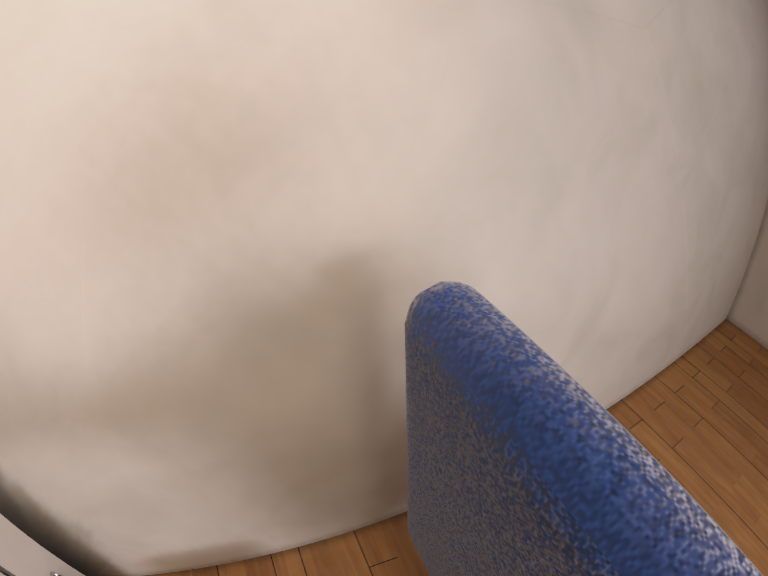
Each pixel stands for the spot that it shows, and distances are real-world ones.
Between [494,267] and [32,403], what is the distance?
38.84 inches

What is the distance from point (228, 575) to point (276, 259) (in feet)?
3.680

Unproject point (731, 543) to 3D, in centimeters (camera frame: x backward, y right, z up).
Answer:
(-10.4, 17.4, -12.8)

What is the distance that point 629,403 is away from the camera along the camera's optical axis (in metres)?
1.476

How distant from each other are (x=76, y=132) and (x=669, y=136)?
4.261ft

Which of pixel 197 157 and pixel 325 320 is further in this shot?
pixel 325 320

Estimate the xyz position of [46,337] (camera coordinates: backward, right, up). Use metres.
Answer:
(-0.472, -0.573, -0.084)

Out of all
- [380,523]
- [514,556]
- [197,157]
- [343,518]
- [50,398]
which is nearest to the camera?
[514,556]

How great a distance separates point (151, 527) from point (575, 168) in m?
1.396

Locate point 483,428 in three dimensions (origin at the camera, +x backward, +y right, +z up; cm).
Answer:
(-22.9, 6.4, -9.0)

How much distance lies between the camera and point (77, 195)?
411mm

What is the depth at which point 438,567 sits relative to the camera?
0.425m

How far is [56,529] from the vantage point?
664mm

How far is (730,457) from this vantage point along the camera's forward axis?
1.091m

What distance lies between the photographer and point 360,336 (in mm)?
721

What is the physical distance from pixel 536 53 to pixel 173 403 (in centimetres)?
93.1

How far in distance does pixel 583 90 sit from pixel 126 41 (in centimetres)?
79.6

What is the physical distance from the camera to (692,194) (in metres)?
0.982

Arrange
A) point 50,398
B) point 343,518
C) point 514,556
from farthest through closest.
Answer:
point 343,518
point 50,398
point 514,556

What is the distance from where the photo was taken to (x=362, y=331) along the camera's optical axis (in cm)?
71.7

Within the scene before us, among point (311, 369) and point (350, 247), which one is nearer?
point (350, 247)

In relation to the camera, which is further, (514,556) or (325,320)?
(325,320)

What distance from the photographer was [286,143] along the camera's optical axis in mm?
504
